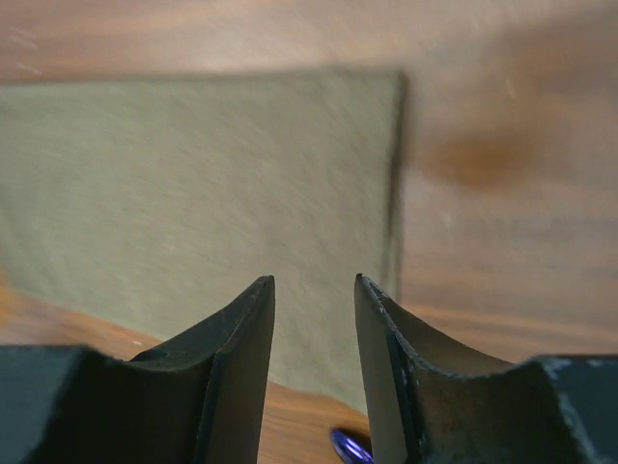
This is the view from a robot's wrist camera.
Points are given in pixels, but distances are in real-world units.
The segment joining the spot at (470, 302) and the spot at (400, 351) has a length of 158 millimeters.
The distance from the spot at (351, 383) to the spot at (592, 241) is 187 millimeters.
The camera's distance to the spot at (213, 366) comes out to 67 millimeters.
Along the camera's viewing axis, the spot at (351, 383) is 289 millimeters out.
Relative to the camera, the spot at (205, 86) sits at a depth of 235 millimeters.
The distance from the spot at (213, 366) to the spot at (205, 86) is 211 millimeters.
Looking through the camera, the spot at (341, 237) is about 238 millimeters away.
